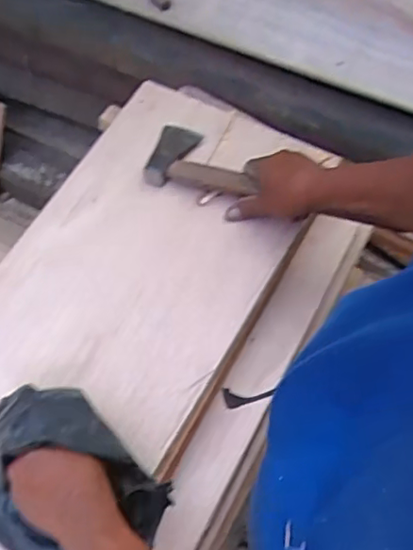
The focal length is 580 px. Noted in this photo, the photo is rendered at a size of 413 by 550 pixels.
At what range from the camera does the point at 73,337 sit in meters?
0.679

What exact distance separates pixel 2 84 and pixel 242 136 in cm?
110.9

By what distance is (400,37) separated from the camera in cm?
121.1

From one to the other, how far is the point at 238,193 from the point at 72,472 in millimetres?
399

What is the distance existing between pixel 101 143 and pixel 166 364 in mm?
348

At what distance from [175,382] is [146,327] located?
0.253 feet

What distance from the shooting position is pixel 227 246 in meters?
0.729

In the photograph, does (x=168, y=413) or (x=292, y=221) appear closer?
(x=168, y=413)

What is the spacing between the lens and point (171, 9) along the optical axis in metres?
1.240

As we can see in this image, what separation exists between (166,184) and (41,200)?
0.993 meters

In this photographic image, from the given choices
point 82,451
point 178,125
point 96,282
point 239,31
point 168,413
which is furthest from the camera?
point 239,31

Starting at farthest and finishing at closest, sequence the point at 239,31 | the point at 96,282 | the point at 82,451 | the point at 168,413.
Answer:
1. the point at 239,31
2. the point at 96,282
3. the point at 168,413
4. the point at 82,451

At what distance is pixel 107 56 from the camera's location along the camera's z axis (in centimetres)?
132.1

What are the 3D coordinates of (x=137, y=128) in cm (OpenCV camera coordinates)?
(-9.9, -20.5, 82.6)

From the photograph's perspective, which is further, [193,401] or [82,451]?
[193,401]

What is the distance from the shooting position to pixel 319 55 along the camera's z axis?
3.879 feet

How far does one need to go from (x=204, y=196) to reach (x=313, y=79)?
557 mm

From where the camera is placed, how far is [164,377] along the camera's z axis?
647 millimetres

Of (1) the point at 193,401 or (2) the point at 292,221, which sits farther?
(2) the point at 292,221

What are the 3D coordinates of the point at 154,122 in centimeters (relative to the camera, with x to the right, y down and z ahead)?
(-7.5, -21.5, 83.0)

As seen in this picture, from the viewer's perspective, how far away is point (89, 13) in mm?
1327

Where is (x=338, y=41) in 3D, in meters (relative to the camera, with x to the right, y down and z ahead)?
(0.259, -0.460, 1.190)

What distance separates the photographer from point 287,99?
3.882ft
